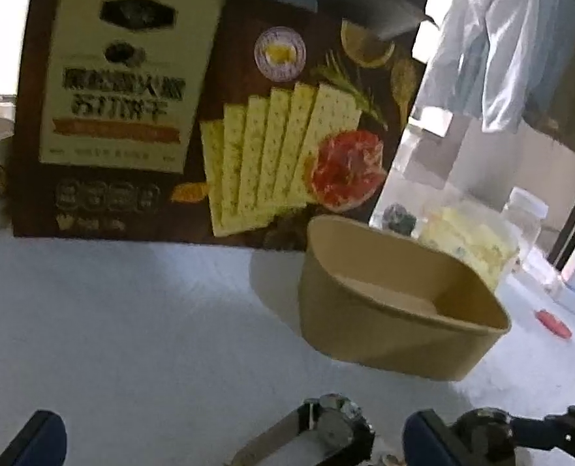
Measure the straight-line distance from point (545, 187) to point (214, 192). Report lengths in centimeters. 194.2
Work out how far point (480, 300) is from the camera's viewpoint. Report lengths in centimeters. 31.3
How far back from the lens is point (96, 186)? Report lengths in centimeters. 27.1
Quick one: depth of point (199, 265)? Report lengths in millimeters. 304
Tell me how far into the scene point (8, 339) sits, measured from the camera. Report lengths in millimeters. 176
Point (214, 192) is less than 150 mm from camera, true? No
